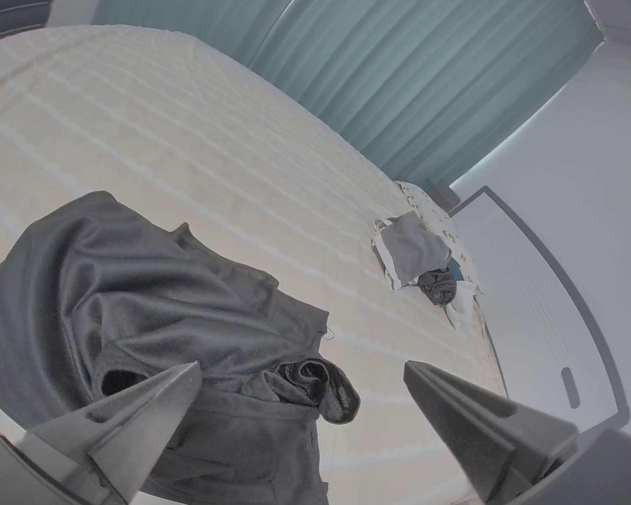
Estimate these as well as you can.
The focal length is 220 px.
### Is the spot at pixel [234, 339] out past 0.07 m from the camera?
yes

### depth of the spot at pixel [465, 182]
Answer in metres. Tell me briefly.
Roughly 1.503 m from the viewpoint.

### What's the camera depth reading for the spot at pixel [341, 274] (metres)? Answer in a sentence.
The camera is 0.369 m from the spot at pixel [341, 274].

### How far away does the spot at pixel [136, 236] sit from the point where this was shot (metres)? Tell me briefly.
About 0.142 m.

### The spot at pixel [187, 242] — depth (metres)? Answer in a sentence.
That's 0.189 m.

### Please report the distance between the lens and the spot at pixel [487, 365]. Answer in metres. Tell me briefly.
Depth: 0.660 m.

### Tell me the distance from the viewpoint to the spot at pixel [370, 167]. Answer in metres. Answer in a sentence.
I'd say 1.139 m.

